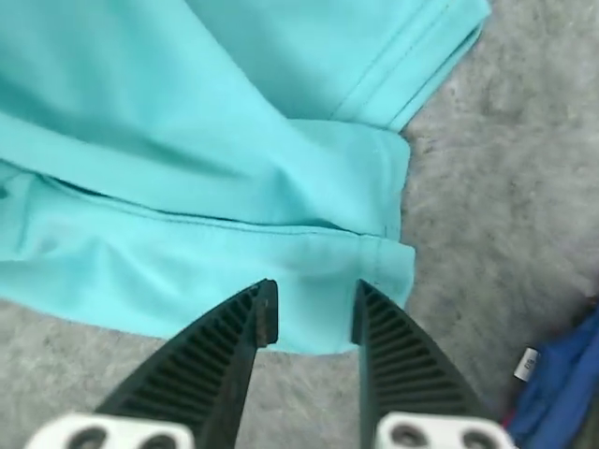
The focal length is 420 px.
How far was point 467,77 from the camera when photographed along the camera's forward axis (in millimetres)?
160

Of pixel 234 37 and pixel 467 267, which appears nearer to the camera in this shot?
pixel 234 37

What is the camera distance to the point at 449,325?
18.2 cm

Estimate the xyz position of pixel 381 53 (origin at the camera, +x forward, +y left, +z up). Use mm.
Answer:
(152, -26, 61)

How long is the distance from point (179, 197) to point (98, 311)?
50 mm

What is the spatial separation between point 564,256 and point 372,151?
0.101 meters

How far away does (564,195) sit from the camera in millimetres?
174

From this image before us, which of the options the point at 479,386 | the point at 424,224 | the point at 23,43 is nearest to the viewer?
the point at 23,43

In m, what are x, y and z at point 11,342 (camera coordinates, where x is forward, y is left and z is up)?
(0.162, 0.114, -0.045)

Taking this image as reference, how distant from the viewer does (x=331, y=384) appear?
18.1 cm

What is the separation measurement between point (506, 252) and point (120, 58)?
0.163 meters

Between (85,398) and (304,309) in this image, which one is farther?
(85,398)

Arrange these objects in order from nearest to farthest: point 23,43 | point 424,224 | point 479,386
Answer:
point 23,43
point 424,224
point 479,386

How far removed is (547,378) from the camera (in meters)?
0.172

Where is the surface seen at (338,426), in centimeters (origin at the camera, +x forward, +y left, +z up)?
(18.6, -1.3, -8.8)

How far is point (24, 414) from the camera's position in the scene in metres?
0.170

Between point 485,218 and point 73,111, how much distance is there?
0.157 meters

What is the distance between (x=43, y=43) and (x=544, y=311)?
0.216 metres

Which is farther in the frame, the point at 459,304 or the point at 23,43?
the point at 459,304

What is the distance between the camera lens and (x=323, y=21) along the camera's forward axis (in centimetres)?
14.9

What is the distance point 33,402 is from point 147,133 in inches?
4.72

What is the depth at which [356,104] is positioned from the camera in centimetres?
15.6

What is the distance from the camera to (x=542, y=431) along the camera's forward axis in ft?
0.527
